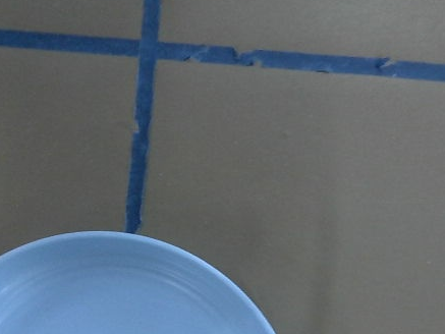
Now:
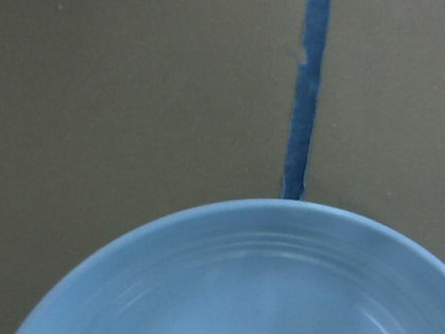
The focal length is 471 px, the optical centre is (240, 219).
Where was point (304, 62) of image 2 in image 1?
[137, 131]
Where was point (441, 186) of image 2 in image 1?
[243, 215]
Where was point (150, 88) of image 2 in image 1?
[28, 156]
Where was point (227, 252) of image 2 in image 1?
[80, 269]
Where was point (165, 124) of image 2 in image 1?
[40, 180]
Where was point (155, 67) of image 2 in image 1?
[32, 141]
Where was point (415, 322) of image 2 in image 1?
[222, 316]
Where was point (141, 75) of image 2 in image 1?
[22, 148]
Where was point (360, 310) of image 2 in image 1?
[183, 309]
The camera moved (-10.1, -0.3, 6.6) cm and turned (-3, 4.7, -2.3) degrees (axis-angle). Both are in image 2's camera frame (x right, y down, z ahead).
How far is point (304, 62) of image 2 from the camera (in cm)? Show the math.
Match in image 1: (137, 131)
Lens distortion: small
Corrected for the turn = (137, 131) rotated by (3, -4.7, 2.3) degrees = (98, 98)
Parallax in x = 98 - 304 = -206 px
Pixels from centre = 98 - 240 = -142 px
Depth = (focal length * move right - pixels from centre * move ahead) / parallax = (471 * (-10.1) - (-142) * 6.6) / (-206) = (-4757.1 - (-937.2)) / (-206) = -3819.9 / (-206) = 18.5 cm
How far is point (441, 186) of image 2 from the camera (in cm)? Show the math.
Match in image 1: (243, 215)
Lens distortion: small
Corrected for the turn = (243, 215) rotated by (3, -4.7, 2.3) degrees = (205, 190)
Parallax in x = 205 - 441 = -236 px
Pixels from centre = 205 - 240 = -35 px
Depth = (focal length * move right - pixels from centre * move ahead) / parallax = (471 * (-10.1) - (-35) * 6.6) / (-236) = (-4757.1 - (-231)) / (-236) = -4526.1 / (-236) = 19.2 cm
